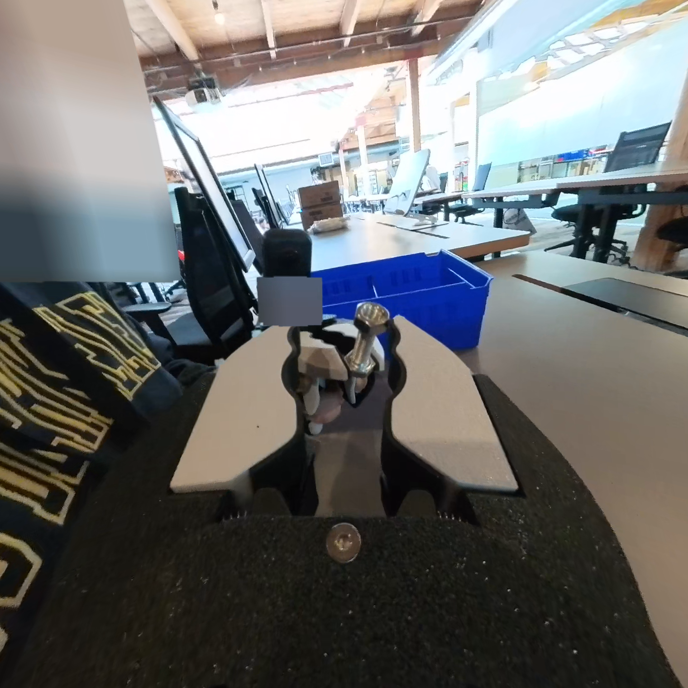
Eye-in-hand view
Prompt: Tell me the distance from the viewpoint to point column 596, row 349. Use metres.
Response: roughly 0.363 metres

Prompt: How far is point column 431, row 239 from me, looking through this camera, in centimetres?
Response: roughly 94.7 centimetres

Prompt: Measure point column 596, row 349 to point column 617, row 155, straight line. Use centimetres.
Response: roughly 344.3 centimetres

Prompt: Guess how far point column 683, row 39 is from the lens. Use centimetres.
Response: roughly 280.3 centimetres

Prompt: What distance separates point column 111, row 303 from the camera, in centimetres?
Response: roughly 29.5 centimetres

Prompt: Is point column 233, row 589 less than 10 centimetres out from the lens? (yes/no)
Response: yes

